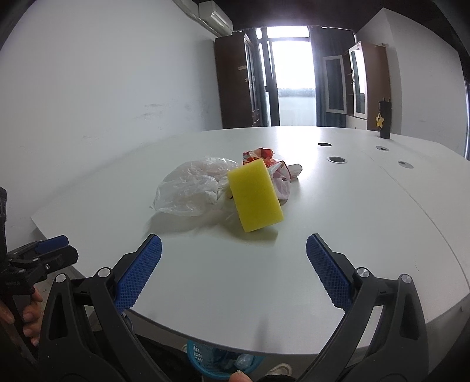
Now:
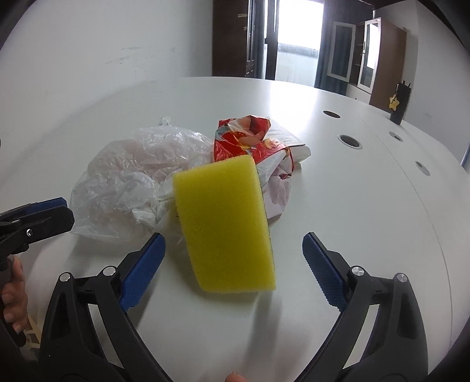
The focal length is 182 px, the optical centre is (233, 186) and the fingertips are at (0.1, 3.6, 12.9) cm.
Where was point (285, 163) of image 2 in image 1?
[284, 172]
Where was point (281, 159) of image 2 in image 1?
[279, 166]
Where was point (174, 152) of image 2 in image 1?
[222, 167]
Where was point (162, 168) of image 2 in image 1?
[217, 175]
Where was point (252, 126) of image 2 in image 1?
[262, 154]
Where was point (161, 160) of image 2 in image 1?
[216, 170]
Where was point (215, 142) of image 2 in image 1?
[243, 162]
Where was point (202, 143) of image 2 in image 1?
[236, 163]
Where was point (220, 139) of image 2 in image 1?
[246, 161]
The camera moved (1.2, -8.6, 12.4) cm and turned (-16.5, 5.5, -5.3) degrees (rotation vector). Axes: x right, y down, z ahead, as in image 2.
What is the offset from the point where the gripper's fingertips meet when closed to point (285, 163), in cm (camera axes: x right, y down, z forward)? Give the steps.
Same point in image 1: (284, 172)
Lens distortion: small
With the camera's turn undone = (284, 172) rotated by (16.5, -5.5, 5.3) degrees = (272, 122)
Parallax in y = 122 - 163 = -41 px
Pixels from centre = 122 - 186 = -64 px
Depth = (focal length * move down - pixels from centre * move ahead) / parallax = (182 * (-8.6) - (-64) * 12.4) / (-41) = (-1565.2 - (-793.6)) / (-41) = -771.6 / (-41) = 18.8 cm
Right of the camera: about 5.6 cm
Down from the camera: about -2.5 cm
Offset = (right, down, depth) - fingertips = (5.6, -2.5, 18.8) - (0.1, 3.6, 12.9) = (5.5, -6.1, 5.9) cm
Between the fingers? no
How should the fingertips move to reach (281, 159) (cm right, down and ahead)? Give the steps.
Same point in image 1: (279, 166)
Lens distortion: small
With the camera's turn undone = (279, 166) rotated by (16.5, -5.5, 5.3) degrees = (268, 115)
Parallax in y = 115 - 159 = -44 px
Pixels from centre = 115 - 186 = -71 px
Depth = (focal length * move down - pixels from centre * move ahead) / parallax = (182 * (-8.6) - (-71) * 12.4) / (-44) = (-1565.2 - (-880.4)) / (-44) = -684.8 / (-44) = 15.6 cm
Right of the camera: about 4.3 cm
Down from the camera: about -2.4 cm
Offset = (right, down, depth) - fingertips = (4.3, -2.4, 15.6) - (0.1, 3.6, 12.9) = (4.2, -6.0, 2.7) cm
Between the fingers? no
